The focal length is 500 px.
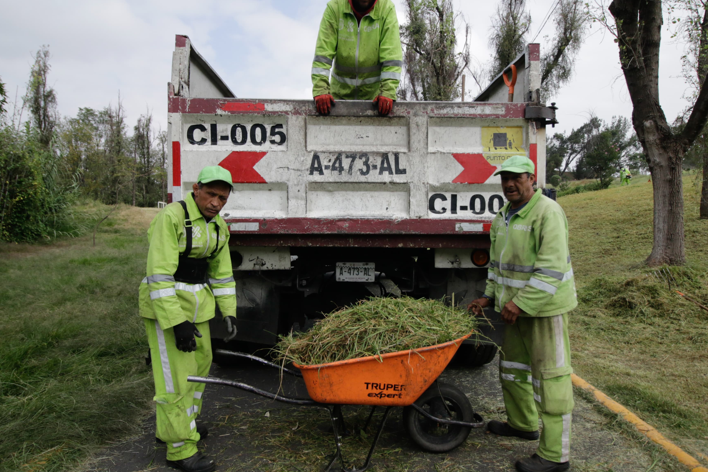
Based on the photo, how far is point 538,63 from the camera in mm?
3811

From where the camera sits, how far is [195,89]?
13.8ft

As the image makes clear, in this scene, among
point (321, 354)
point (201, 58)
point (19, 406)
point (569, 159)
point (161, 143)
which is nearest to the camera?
point (321, 354)

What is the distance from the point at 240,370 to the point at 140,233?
1394 centimetres

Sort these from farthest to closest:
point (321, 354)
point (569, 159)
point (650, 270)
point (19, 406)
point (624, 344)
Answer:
point (569, 159) > point (650, 270) > point (624, 344) > point (19, 406) > point (321, 354)

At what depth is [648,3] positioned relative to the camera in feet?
25.6

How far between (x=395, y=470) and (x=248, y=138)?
2.45 m

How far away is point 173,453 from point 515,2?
83.4 ft

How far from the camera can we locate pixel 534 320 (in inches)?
118

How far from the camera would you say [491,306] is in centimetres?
340

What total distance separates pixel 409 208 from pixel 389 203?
156 millimetres

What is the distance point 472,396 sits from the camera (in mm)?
4073

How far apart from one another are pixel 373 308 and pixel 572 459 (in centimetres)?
152

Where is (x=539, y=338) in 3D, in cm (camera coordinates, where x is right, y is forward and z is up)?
(111, 296, -61)

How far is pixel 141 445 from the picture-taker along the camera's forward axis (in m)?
3.26

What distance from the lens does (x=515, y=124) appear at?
371 cm

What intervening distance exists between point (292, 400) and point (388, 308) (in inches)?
31.0

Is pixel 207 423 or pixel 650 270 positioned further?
pixel 650 270

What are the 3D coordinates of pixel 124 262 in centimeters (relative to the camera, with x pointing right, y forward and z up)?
(-482, 1048, -56)

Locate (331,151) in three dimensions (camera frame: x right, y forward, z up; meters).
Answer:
(-0.17, 3.69, 0.63)

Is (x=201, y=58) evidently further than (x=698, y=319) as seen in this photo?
No

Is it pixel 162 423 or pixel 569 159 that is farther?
pixel 569 159

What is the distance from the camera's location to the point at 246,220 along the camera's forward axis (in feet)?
11.8
